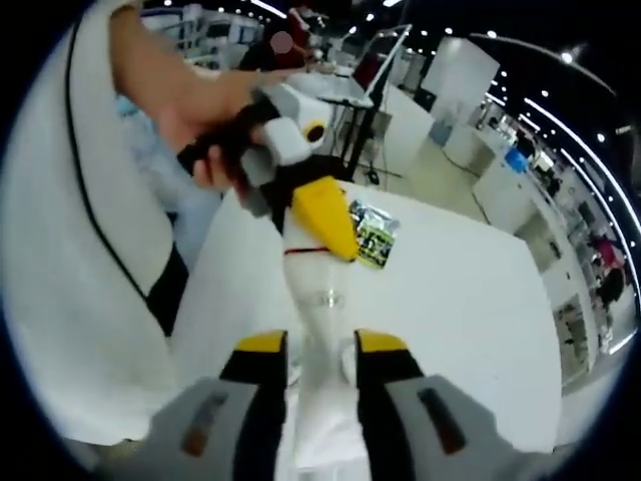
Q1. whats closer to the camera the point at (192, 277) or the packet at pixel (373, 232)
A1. the point at (192, 277)

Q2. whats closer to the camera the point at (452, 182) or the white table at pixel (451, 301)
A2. the white table at pixel (451, 301)

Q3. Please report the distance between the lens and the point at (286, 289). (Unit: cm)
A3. 30.3 centimetres

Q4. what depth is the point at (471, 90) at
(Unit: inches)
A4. 97.8 inches

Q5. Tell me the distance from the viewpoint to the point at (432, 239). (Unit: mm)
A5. 447 millimetres

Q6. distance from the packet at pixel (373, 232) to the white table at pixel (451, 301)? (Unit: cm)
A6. 21.8 centimetres

